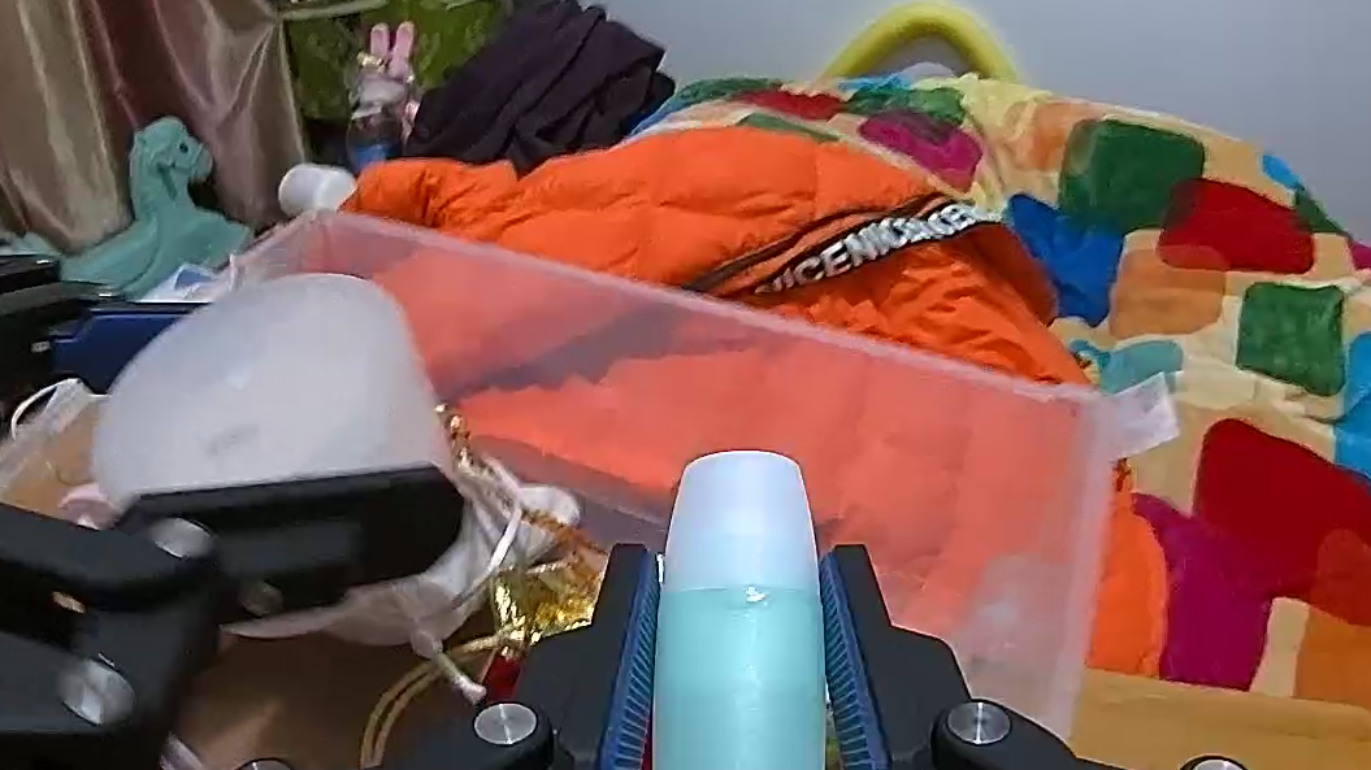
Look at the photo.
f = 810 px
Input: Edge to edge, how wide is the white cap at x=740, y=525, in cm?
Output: ~2.2 cm
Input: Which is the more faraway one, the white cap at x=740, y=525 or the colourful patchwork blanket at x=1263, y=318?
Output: the colourful patchwork blanket
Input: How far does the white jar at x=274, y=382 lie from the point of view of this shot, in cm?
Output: ~12.1 cm
